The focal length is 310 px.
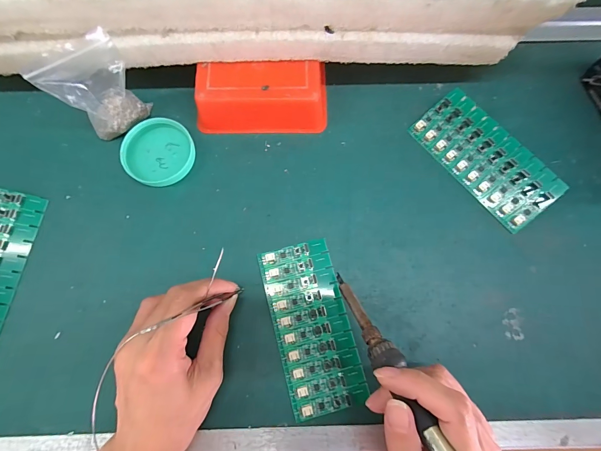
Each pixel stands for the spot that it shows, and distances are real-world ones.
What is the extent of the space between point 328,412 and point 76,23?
37.4 centimetres

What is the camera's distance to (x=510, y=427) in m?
0.245

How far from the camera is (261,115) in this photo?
293 mm

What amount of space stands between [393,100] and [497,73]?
4.45 inches

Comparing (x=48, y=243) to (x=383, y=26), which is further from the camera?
(x=48, y=243)

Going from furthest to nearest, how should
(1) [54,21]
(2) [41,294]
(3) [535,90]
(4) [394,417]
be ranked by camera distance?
(3) [535,90] > (2) [41,294] > (1) [54,21] > (4) [394,417]

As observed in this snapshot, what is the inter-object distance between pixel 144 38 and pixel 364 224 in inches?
9.75

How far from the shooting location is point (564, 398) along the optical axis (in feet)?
0.829

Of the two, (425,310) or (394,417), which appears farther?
(425,310)

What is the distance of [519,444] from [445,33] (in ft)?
1.111

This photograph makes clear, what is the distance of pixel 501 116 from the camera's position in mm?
322

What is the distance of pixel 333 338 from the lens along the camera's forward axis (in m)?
0.263

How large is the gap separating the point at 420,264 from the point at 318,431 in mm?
164

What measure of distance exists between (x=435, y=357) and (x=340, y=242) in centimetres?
12.5

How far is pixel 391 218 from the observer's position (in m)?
0.292

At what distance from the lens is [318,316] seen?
0.877ft

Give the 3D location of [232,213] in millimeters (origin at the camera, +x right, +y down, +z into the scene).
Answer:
(-64, -11, 292)

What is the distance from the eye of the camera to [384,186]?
0.979ft

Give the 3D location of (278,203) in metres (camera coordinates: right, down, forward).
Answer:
(-0.021, -0.021, 0.294)

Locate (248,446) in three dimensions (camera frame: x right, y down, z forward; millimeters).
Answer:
(-41, 174, 242)

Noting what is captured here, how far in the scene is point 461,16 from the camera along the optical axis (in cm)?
24.8

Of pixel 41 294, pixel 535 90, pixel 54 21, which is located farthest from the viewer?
pixel 535 90

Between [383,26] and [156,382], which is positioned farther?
[383,26]
